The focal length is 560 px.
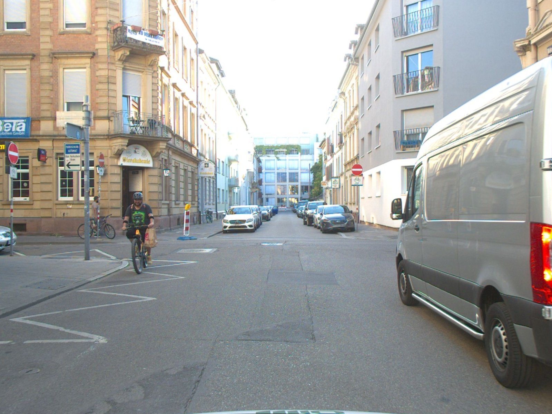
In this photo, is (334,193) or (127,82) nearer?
(127,82)

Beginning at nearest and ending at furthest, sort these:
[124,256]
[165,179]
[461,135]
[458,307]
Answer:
1. [461,135]
2. [458,307]
3. [124,256]
4. [165,179]

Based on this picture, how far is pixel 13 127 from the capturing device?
26.0 m

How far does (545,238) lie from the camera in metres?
4.09

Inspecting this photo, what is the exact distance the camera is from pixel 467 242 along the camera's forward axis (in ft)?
18.9

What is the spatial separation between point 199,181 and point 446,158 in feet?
117

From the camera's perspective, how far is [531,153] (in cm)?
440

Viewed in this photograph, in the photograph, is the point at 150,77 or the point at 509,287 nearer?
the point at 509,287

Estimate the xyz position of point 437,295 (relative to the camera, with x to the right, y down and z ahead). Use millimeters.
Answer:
(2424, 1267, 8411)

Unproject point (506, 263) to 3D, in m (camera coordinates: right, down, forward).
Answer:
(1.92, 0.45, 4.64)

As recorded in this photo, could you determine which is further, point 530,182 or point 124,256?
point 124,256

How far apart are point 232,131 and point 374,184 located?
3178 centimetres

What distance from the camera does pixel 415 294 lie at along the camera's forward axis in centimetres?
857

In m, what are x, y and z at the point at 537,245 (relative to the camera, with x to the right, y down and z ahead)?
(2.01, 0.28, 4.30)

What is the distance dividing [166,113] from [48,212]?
7.99 m

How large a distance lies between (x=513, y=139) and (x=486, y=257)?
1.09m

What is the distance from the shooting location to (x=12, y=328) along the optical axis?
7.02 metres

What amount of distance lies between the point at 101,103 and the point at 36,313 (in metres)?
19.4

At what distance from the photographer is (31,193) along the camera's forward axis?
85.6 ft

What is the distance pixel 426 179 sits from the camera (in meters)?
7.45

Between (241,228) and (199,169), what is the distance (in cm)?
1085

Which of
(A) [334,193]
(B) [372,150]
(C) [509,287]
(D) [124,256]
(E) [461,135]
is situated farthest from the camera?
(A) [334,193]

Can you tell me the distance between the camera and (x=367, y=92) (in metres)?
36.0
